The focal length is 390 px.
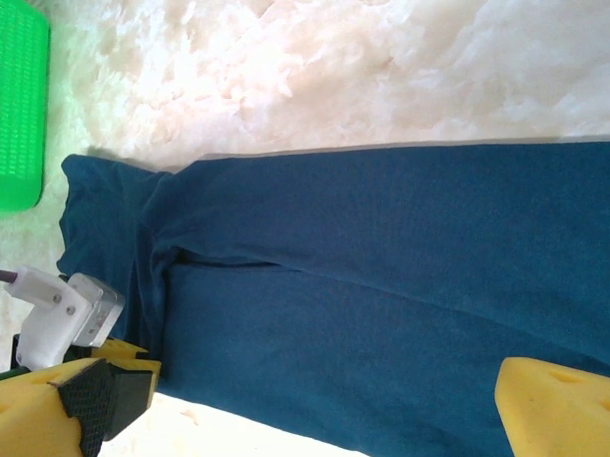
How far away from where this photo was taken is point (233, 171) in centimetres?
33.8

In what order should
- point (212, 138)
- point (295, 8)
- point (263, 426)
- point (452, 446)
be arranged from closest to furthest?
1. point (452, 446)
2. point (263, 426)
3. point (295, 8)
4. point (212, 138)

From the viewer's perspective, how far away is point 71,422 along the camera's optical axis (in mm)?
79

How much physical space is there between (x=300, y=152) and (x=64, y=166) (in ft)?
1.06

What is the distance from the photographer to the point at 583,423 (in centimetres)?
6.6

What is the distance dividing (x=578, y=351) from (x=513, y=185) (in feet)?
0.30

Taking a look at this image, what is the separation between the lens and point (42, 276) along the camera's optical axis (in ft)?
0.89

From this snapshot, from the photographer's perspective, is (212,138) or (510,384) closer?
(510,384)

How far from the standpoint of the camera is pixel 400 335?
24.8cm

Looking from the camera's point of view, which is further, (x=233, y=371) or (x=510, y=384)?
(x=233, y=371)

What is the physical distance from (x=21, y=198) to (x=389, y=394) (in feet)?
1.80

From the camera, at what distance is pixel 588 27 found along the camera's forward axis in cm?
21.1

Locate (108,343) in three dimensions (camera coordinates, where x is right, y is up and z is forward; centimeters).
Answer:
(-17.2, -10.1, 34.0)

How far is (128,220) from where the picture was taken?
411 mm

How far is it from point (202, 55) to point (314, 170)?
0.19 meters

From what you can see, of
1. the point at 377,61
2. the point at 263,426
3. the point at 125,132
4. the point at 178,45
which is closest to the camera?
the point at 377,61

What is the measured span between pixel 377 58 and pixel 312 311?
0.19m

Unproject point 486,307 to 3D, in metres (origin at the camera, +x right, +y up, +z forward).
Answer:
(0.103, -0.045, 0.222)

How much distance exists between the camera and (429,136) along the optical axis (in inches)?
9.98

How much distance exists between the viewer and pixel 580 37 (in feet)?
0.70

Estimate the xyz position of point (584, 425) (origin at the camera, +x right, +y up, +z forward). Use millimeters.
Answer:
(47, -33, 66)

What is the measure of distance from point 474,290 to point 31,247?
58.7 centimetres
